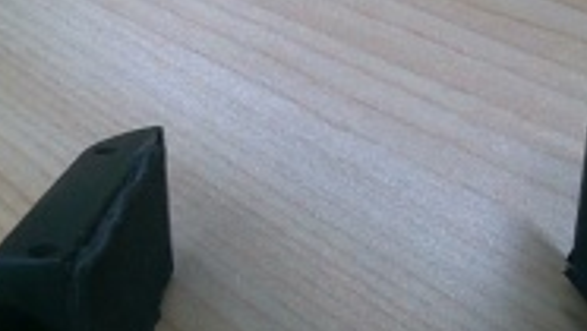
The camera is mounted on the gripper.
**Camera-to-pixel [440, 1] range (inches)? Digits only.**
5.3

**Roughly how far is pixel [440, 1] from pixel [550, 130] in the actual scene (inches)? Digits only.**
1.3

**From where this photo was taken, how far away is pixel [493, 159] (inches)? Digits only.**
4.7

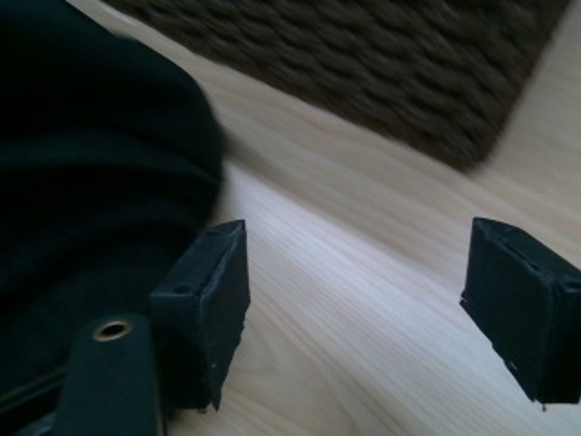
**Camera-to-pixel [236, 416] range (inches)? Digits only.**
5.4

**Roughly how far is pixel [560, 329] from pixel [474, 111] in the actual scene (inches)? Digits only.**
5.0

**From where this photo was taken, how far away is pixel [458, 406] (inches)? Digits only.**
5.3

